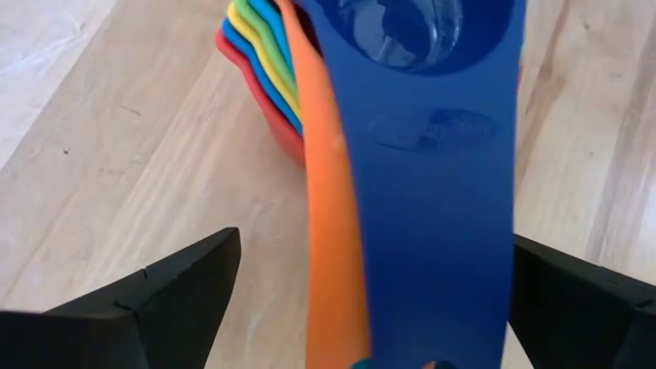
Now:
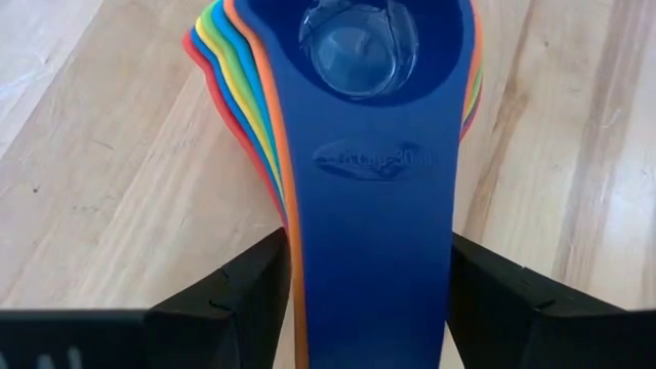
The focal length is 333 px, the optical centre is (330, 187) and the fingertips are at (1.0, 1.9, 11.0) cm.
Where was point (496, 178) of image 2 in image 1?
[526, 165]
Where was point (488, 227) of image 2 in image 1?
[516, 212]
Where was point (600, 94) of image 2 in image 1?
[644, 80]
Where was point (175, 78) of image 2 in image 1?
[203, 48]
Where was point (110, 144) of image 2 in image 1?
[137, 110]
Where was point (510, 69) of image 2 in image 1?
[546, 51]
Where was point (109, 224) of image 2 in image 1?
[133, 188]
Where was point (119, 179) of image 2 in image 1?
[145, 145]
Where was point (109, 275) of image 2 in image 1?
[132, 236]
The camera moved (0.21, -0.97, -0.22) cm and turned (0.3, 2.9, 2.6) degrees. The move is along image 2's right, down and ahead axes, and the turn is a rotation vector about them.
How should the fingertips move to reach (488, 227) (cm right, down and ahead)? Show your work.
In image 1: (516, 212)
Lens distortion: small
Without the rotation = (516, 212) rotated by (-0.3, -2.9, -2.6) degrees = (495, 205)
Disparity in y = 205 - 227 = -22 px
Pixels from centre = 205 - 187 = 18 px
Depth = (focal length * move down - pixels from centre * move ahead) / disparity = (333 * (-0.97) - 18 * (-0.22)) / (-22) = (-323.01 - (-3.96)) / (-22) = -319.05 / (-22) = 14.5 cm
Right of the camera = (x - centre x) * depth / focal length = (488 - 330) * 14.5 / 333 = 6.9 cm
Down from the camera = (y - centre y) * depth / focal length = (227 - 187) * 14.5 / 333 = 1.7 cm
Offset = (right, down, depth) - fingertips = (6.9, 1.7, 14.5) - (1.0, 1.9, 11.0) = (5.9, -0.2, 3.5) cm
Between the fingers? no
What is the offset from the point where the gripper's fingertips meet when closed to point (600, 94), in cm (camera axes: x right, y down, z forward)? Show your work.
In image 1: (644, 80)
Lens distortion: small
Without the rotation = (644, 80) rotated by (-0.3, -2.9, -2.6) degrees = (608, 73)
Disparity in y = 73 - 94 = -21 px
Pixels from centre = 73 - 187 = -114 px
Depth = (focal length * move down - pixels from centre * move ahead) / disparity = (333 * (-0.97) - (-114) * (-0.22)) / (-21) = (-323.01 - 25.08) / (-21) = -348.09 / (-21) = 16.6 cm
Right of the camera ~ 13.6 cm
Down from the camera ~ -4.7 cm
Offset = (right, down, depth) - fingertips = (13.6, -4.7, 16.6) - (1.0, 1.9, 11.0) = (12.6, -6.6, 5.6) cm
Between the fingers? no
